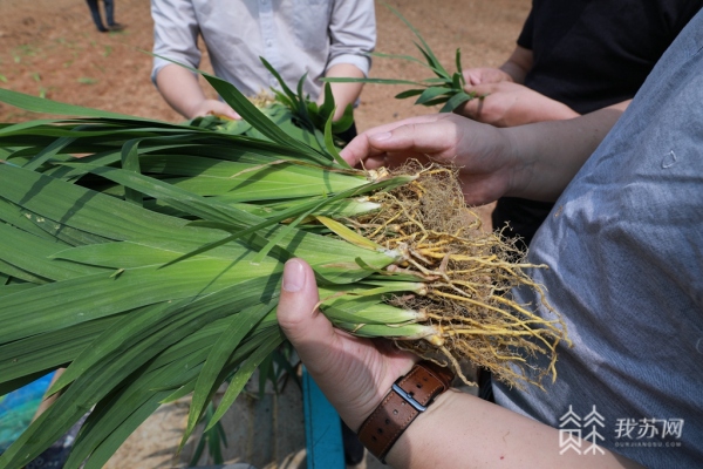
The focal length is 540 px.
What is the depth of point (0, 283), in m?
0.298
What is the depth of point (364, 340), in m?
0.345
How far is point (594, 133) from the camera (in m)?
0.412
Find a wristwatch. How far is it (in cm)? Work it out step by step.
Position in the image: (403, 406)
Opposite edges: (367, 448), (439, 366)
Size in the image = √((439 - 367)² + (448 - 366)²) = 109 px
Physical size ≈ 6.5 cm
Distance = focal length × physical size / size in the image = 540 × 6.5 / 109 = 32.2 cm
